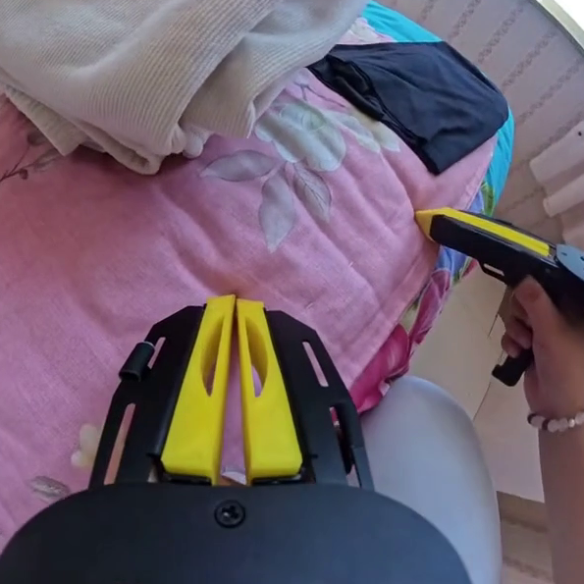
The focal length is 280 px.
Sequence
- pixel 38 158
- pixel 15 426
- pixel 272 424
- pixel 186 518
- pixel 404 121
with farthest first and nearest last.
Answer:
pixel 404 121 → pixel 38 158 → pixel 15 426 → pixel 272 424 → pixel 186 518

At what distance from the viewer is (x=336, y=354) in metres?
0.187

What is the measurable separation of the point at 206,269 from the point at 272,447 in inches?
5.05

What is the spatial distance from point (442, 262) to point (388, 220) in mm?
80

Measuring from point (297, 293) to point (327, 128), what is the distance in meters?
0.164

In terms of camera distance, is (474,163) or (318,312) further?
(474,163)

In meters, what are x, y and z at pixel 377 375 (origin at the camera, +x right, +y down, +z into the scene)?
(0.072, 0.067, 0.219)

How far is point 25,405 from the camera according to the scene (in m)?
0.112

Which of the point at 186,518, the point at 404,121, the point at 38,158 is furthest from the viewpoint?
the point at 404,121

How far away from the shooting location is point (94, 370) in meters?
0.134

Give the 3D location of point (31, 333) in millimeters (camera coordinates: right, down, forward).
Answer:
(-166, 27, 125)

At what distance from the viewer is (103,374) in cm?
13.5

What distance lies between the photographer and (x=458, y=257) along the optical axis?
0.914 feet

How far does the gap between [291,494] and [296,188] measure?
0.648 ft

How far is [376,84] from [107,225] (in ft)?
1.037

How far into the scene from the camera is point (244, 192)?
7.52 inches

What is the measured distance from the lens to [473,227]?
0.205 m

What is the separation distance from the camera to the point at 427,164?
262 millimetres

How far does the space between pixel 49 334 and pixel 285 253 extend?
0.167 m

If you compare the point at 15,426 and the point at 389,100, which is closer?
the point at 15,426

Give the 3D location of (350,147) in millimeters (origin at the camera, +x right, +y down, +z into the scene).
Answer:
(58, -131, 235)

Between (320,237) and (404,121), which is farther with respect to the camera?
(404,121)

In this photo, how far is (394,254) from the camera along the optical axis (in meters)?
0.225
